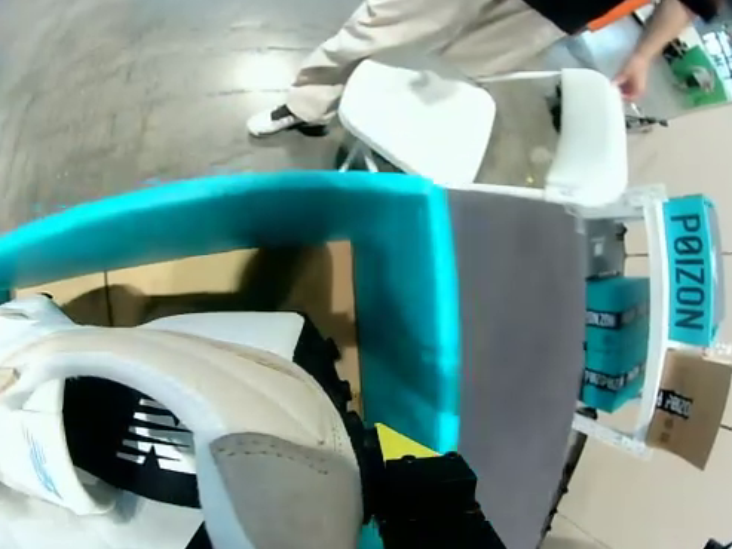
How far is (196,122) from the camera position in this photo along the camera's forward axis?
2.914 feet

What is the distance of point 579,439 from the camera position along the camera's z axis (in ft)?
4.678

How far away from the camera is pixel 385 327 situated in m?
0.190

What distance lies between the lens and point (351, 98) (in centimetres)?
66.0

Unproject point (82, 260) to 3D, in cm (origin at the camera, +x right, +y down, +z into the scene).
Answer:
(-17.9, -1.6, 13.8)

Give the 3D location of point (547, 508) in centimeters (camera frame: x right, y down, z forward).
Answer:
(31.2, 37.0, 34.2)

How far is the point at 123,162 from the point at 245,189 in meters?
1.125

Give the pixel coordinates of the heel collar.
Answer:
[284, 497]

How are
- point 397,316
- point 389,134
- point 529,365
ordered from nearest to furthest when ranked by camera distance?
point 397,316, point 529,365, point 389,134

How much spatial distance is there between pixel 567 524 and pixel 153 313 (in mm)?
2243

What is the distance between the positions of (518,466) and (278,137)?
1101 millimetres

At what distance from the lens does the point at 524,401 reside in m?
0.315

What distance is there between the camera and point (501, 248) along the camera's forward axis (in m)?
0.308

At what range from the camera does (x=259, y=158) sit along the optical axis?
3.147 feet

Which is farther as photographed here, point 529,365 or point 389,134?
point 389,134

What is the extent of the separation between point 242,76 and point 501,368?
1219mm

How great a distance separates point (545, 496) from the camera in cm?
33.8

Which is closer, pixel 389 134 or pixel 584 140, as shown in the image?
pixel 584 140
